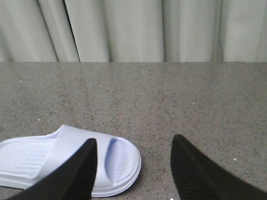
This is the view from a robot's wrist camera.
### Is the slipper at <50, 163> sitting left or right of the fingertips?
Left

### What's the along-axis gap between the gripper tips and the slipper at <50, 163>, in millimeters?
120 mm

